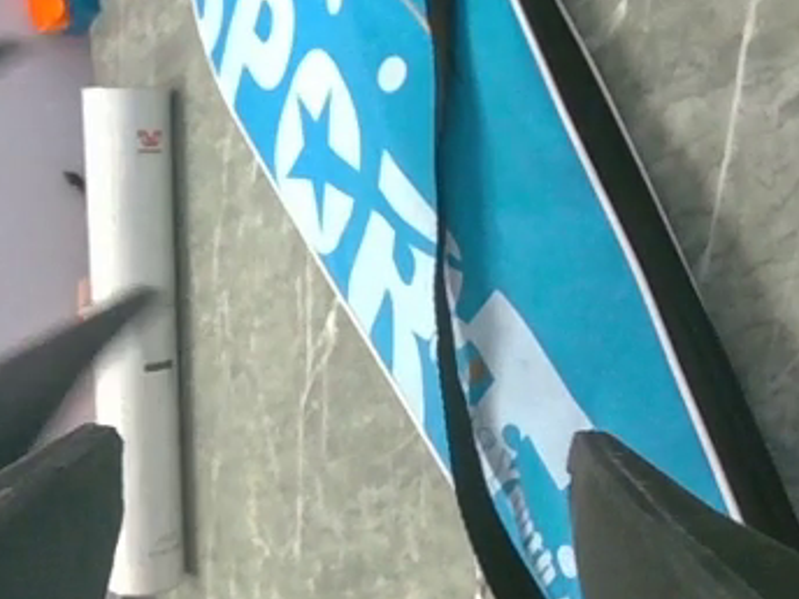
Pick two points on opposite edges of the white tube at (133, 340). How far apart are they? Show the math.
Actual size ≈ 39.1 cm
Endpoints: (126, 90), (142, 596)
Apparent size = √((142 − 126)² + (596 − 90)²) = 506 px
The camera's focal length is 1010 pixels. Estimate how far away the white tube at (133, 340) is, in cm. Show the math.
Distance from the camera = focal length × actual size / apparent size = 1010 × 39.1 / 506 = 78.0 cm
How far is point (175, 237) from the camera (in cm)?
78.3
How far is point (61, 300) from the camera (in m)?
0.938
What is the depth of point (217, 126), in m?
0.703
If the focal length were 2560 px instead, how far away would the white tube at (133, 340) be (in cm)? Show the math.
Distance from the camera = focal length × actual size / apparent size = 2560 × 39.1 / 506 = 197.8 cm
